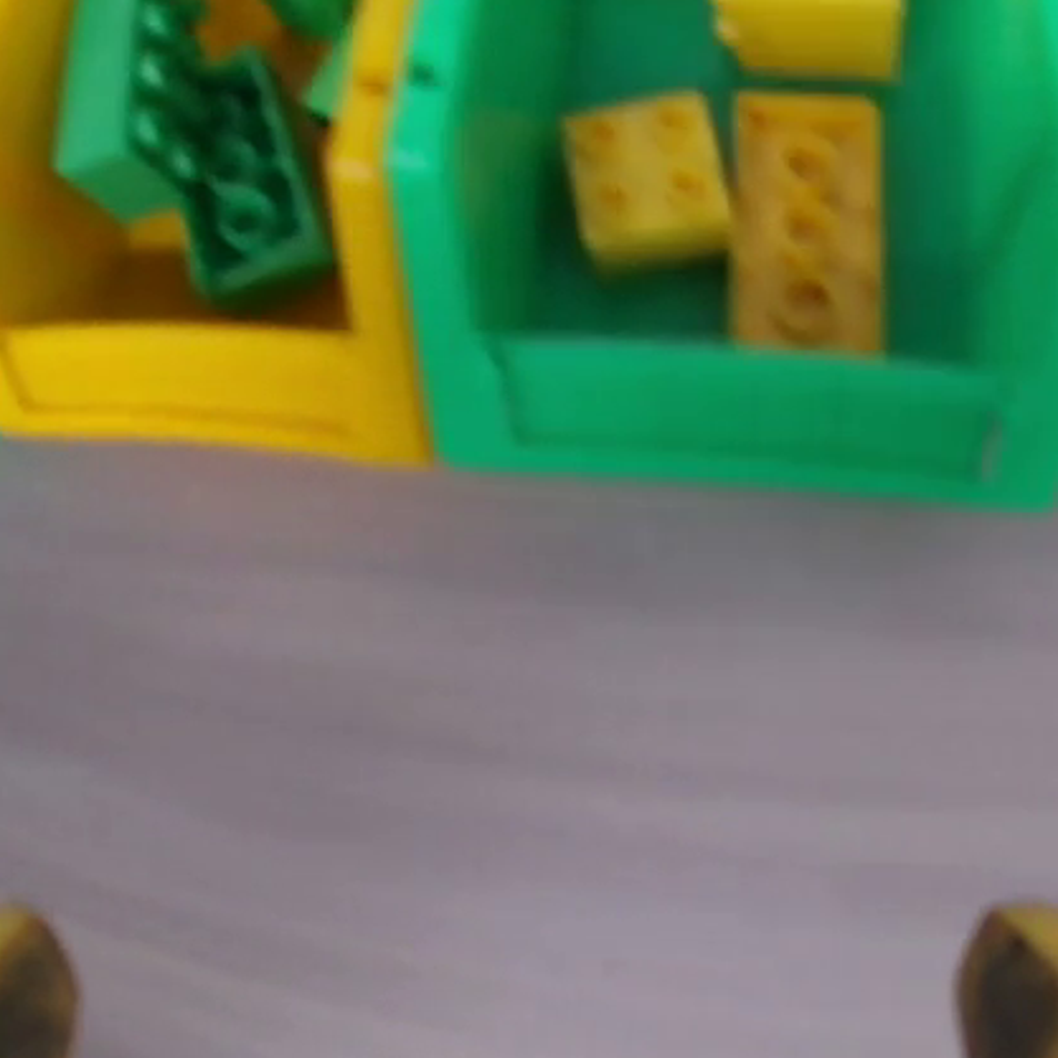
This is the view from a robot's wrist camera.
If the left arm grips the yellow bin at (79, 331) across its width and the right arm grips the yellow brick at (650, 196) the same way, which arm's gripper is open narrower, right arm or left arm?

right arm

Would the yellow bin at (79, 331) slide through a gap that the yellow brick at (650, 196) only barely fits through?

no

